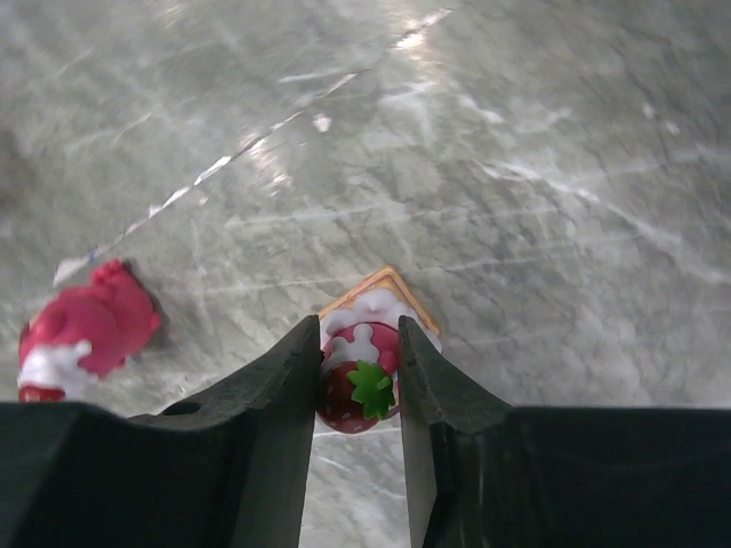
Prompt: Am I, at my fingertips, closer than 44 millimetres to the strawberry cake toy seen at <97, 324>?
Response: no

